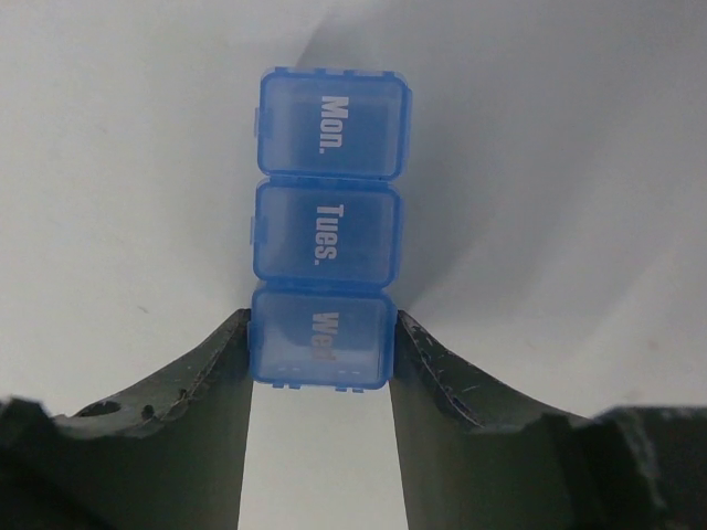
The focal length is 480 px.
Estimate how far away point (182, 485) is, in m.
0.07
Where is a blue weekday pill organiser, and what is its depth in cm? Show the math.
Position in the image: (335, 113)
Opposite edges: (315, 385), (336, 70)
Apparent size = sqrt((336 - 315)^2 + (385 - 70)^2) = 316 px
True size ≈ 7.9 cm
Depth = focal length * true size / apparent size = 480 * 7.9 / 316 = 12.0 cm
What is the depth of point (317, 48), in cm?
14.2
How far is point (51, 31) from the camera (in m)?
0.14
